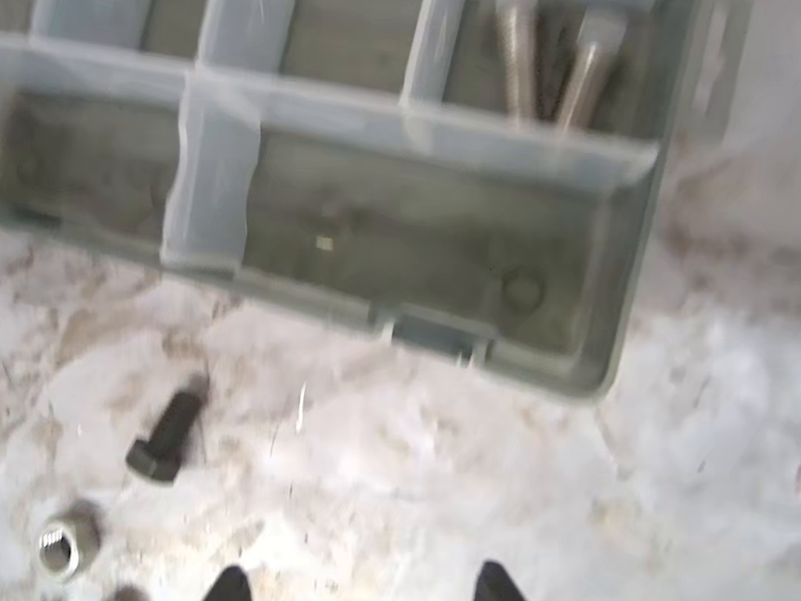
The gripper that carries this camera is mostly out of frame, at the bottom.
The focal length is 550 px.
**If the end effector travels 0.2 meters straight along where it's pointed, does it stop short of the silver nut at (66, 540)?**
No.

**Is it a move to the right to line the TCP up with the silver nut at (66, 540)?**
No.

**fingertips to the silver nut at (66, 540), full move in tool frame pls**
0.135 meters to the left, 0.122 meters down, 0.110 meters forward.

